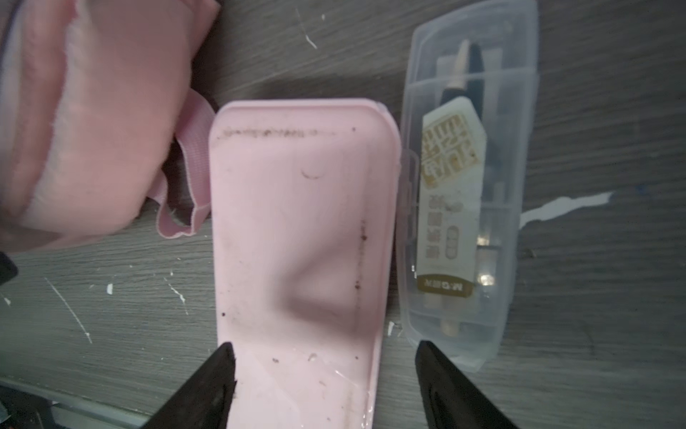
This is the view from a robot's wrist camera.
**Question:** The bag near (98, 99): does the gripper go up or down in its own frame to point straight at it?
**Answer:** Go up.

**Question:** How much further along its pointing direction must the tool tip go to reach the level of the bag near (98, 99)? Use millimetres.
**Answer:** 43 millimetres forward.

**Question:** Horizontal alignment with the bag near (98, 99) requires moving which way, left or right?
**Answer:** Left, judging by the image.

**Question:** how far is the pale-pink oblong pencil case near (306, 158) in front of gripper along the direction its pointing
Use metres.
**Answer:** 0.033 metres more.

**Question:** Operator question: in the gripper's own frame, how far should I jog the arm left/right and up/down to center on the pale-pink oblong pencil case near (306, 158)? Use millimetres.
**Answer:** It's 8 millimetres left and 63 millimetres up.

